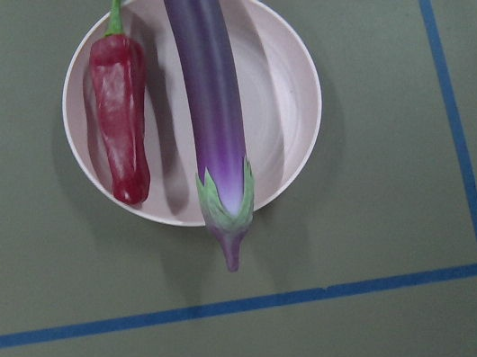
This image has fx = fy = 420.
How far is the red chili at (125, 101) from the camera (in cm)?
32.0
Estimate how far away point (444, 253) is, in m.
0.339
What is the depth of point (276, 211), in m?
0.343
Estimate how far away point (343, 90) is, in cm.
35.6
